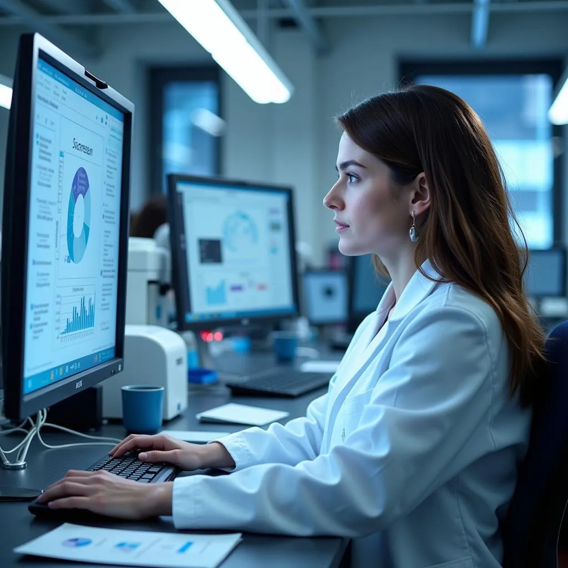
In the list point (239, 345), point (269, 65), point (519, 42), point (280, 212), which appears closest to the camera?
point (280, 212)

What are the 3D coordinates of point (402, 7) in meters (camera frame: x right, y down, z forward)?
(0.81, -1.90, 4.99)

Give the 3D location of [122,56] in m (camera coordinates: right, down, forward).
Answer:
(-1.32, -1.85, 5.93)

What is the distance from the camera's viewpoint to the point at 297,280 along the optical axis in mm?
2348

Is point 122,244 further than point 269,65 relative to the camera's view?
No

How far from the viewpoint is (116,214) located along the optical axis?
1237mm

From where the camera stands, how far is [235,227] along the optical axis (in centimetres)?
208

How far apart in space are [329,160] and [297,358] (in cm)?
349

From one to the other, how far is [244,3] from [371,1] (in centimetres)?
100

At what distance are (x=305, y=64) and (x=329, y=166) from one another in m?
0.81

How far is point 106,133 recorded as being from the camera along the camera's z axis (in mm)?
1165

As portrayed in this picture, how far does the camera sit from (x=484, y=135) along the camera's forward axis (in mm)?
1139

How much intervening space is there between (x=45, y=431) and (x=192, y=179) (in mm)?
823

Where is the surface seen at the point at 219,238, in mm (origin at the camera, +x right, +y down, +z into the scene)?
(-179, -127, 2010)

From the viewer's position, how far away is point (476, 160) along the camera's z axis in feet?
3.63

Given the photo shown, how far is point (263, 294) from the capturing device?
7.24ft

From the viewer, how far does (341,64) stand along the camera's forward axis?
5781 millimetres

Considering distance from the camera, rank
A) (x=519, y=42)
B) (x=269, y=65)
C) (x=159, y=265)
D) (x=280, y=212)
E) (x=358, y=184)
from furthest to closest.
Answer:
(x=519, y=42), (x=269, y=65), (x=280, y=212), (x=159, y=265), (x=358, y=184)

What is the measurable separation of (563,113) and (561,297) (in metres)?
1.27

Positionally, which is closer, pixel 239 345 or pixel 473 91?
pixel 239 345

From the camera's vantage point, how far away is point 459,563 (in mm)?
988

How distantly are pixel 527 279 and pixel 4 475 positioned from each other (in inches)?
37.3

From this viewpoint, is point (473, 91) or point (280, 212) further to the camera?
point (473, 91)
